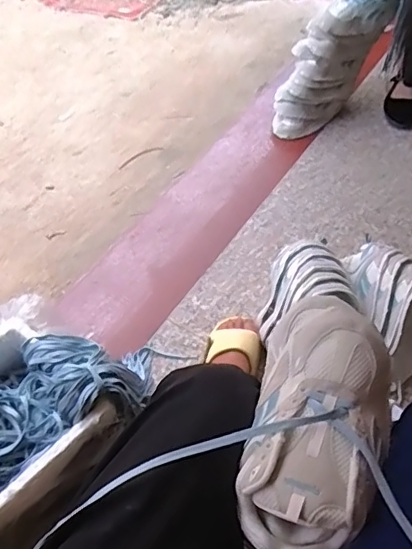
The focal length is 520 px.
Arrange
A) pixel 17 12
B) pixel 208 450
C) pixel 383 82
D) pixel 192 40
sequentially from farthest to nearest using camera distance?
pixel 17 12 > pixel 192 40 > pixel 383 82 > pixel 208 450

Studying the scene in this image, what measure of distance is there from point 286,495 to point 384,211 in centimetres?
93.1

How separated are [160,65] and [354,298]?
1.07m

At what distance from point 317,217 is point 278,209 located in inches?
3.62

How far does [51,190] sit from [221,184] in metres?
0.45

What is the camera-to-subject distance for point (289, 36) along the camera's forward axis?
164.7 centimetres

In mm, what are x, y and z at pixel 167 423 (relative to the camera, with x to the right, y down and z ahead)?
(-37, 143, 482)

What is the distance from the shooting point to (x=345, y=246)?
1.15m

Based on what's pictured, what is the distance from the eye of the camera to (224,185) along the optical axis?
1.27 metres

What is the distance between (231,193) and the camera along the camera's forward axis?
1.25m

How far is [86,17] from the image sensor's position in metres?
1.91

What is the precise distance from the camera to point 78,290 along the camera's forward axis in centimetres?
109.9

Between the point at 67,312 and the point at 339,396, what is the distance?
2.367 ft

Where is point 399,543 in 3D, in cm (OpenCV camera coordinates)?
(15.2, 21.1, 38.4)

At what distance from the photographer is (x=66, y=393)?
766 mm

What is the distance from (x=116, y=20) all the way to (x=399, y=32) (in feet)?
3.25

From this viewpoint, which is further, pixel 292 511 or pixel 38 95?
pixel 38 95

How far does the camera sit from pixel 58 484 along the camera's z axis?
0.75m

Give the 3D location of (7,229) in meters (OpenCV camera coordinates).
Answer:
(-0.483, -0.107, 1.278)

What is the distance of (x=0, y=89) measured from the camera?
1.67 m

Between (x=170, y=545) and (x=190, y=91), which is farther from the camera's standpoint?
(x=190, y=91)

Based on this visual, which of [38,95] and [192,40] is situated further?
[192,40]

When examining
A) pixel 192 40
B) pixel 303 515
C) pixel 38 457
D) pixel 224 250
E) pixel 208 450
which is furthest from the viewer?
pixel 192 40
